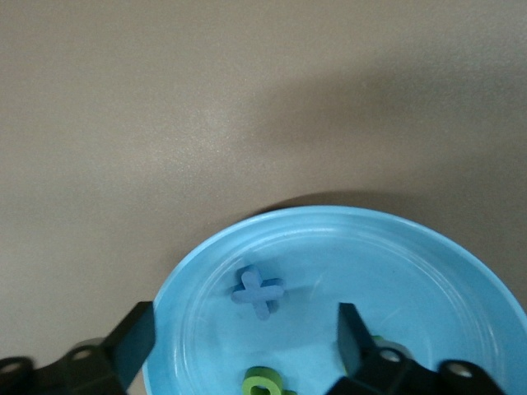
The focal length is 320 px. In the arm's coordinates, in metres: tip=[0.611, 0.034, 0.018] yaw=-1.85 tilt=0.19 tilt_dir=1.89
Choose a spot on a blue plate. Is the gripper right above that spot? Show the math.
Blue plate: pixel (423, 295)
Where the gripper would land: (250, 310)
Gap right in the image ≈ 0.090 m
Gap up in the image ≈ 0.011 m
Image right, in the arm's axes = (cos(yaw), sin(yaw)) = (cos(-1.85), sin(-1.85)) = (-0.276, -0.961)
Image up, in the arm's axes = (-sin(yaw), cos(yaw)) = (0.961, -0.276)
Move = gap right × image right + gap up × image up = 0.090 × (-0.276, -0.961) + 0.011 × (0.961, -0.276) = (-0.014, -0.090) m
Target = tip + move = (0.611, 0.034) + (-0.014, -0.090) = (0.597, -0.056) m
Distance to move = √((-0.014)² + (-0.090)²) = 0.091 m
Lined up (within 0.02 m)? 0.091 ≥ 0.02, so no
